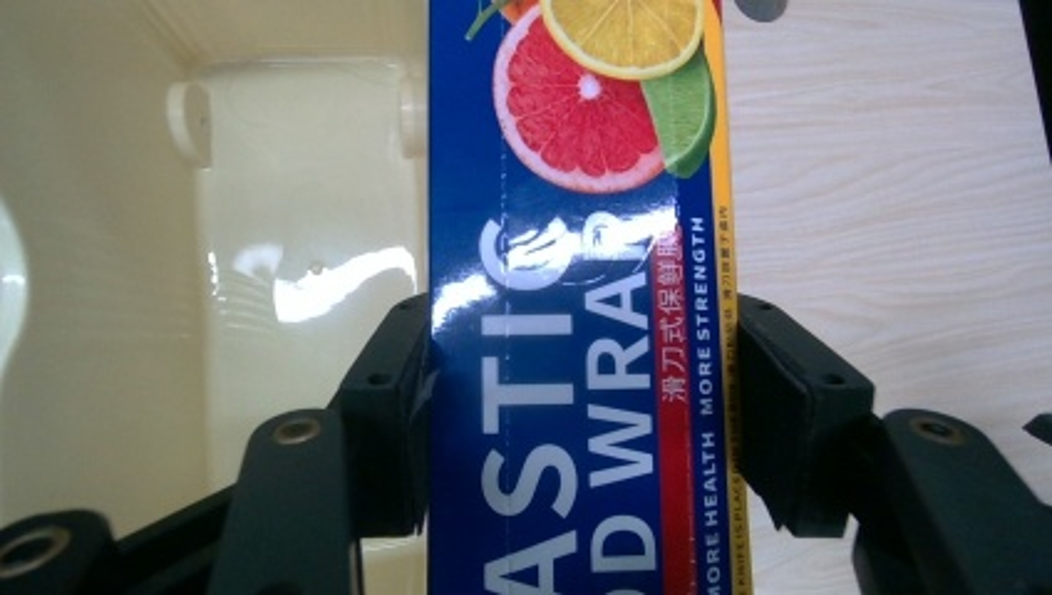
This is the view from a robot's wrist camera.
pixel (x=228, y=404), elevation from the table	0.000 m
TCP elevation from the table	0.255 m
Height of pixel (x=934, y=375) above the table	0.000 m
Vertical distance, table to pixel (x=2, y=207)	0.143 m
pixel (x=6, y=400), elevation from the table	0.147 m
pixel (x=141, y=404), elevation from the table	0.070 m
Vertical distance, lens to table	0.366 m
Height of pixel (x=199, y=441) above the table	0.016 m
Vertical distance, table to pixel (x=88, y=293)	0.105 m
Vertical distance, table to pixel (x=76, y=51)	0.096 m
